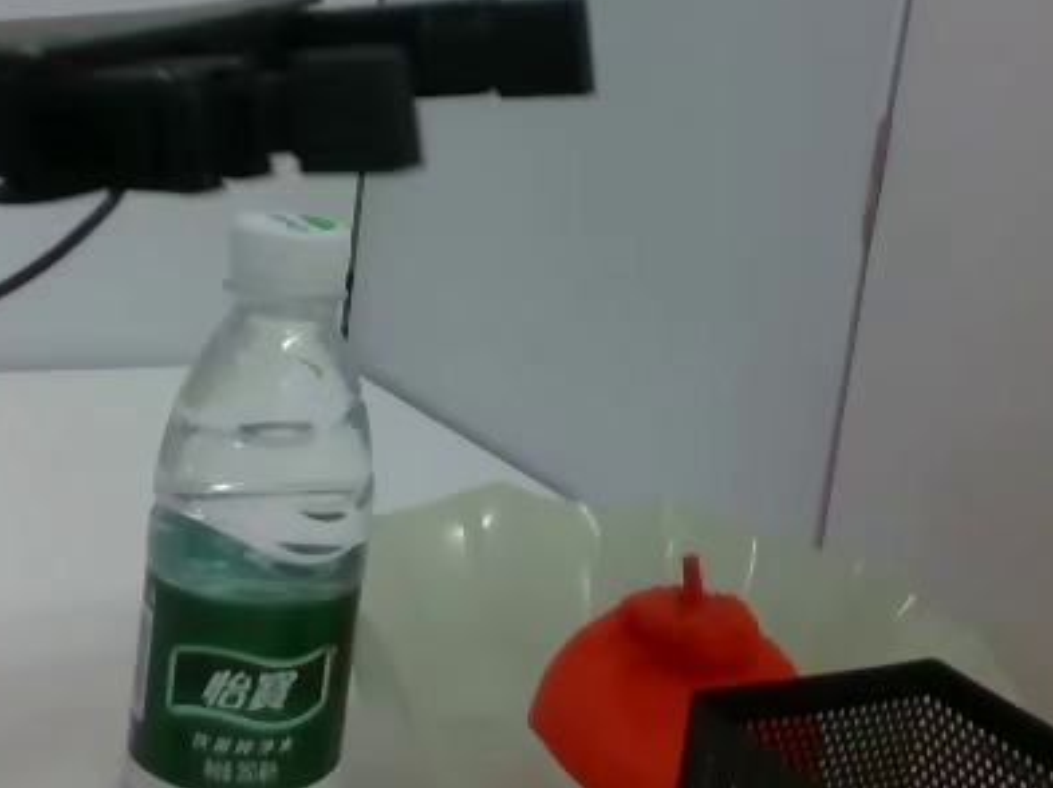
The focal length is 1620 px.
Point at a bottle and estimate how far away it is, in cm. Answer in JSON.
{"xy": [250, 566], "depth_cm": 42.0}
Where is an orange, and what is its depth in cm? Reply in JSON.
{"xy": [668, 692], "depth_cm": 47.0}
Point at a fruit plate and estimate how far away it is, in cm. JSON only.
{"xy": [494, 540], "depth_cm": 59.2}
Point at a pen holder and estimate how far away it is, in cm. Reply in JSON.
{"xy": [923, 757], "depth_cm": 37.0}
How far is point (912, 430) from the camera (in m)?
0.605
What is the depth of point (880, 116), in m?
0.620
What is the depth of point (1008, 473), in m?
0.569
